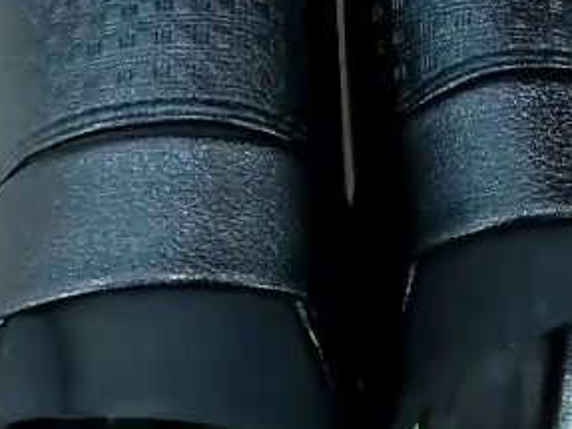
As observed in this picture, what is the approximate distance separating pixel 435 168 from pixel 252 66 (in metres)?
0.034

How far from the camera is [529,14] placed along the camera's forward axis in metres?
0.112

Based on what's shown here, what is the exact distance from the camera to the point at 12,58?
119 millimetres

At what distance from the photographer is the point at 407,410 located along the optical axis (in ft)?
0.349

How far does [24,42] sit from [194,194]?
0.043 m

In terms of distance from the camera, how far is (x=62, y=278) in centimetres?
10.3

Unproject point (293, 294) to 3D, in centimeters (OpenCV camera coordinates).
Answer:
(0.1, 1.2, 10.8)

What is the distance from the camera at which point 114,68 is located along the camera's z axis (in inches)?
4.38

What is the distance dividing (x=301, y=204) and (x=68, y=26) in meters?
0.049

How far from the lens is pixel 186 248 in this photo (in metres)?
0.103

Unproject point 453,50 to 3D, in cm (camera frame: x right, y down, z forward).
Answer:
(2.7, -2.7, 11.6)

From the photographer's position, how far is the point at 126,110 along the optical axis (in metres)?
0.109

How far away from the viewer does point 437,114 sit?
115 mm

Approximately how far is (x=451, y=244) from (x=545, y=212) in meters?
0.015

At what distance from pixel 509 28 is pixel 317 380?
6.4 cm

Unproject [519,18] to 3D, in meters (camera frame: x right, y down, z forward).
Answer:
(0.038, -0.033, 0.112)

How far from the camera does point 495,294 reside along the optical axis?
10.1cm

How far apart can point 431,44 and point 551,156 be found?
29mm
